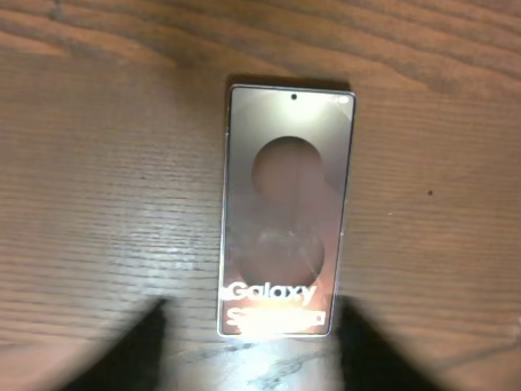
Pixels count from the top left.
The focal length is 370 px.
sensor-to-phone at x=290, y=122 distance: 22 centimetres
grip width for the phone at x=290, y=122: 8 centimetres
the phone at x=290, y=122 actual length: 16 centimetres
